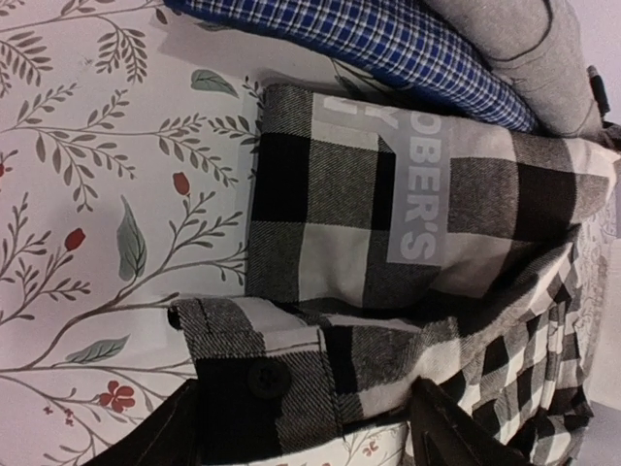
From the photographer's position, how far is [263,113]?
142mm

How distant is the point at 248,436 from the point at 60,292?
3.62 inches

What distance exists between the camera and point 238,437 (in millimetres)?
75

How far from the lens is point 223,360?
8.2 centimetres

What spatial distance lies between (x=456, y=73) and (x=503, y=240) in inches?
2.99

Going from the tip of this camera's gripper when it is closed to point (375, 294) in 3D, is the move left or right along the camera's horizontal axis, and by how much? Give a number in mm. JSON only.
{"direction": "right", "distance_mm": 31}

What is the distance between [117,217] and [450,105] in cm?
15.7

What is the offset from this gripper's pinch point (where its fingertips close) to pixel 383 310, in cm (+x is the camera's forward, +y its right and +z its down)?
(5.7, 3.6, -1.3)

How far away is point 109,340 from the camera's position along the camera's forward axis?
11.3 centimetres

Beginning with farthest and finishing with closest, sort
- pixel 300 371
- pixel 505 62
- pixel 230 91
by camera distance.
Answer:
pixel 230 91 > pixel 505 62 > pixel 300 371

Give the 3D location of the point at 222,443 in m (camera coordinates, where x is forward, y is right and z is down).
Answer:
(0.074, -0.023, 0.058)

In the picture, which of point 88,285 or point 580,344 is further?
point 580,344

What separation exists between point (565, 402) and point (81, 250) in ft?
1.693

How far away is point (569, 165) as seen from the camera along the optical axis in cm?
13.0

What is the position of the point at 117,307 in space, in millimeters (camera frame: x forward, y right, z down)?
(116, -76, 32)

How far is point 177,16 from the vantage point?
0.413 feet

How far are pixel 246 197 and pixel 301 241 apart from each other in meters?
0.031

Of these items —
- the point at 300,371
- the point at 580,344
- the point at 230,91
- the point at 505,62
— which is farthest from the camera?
the point at 580,344

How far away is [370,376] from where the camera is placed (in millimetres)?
85

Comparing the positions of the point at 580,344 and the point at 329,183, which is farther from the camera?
the point at 580,344

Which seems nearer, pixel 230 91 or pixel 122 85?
pixel 122 85

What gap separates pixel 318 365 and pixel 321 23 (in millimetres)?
111

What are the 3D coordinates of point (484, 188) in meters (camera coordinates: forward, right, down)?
(0.136, 0.081, -0.018)

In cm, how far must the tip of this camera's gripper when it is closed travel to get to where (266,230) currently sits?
7.0

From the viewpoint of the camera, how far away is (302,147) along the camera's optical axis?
0.465 feet

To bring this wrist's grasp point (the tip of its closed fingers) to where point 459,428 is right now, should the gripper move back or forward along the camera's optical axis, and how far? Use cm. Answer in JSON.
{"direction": "back", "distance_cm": 3.2}

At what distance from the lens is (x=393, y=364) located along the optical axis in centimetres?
8.8
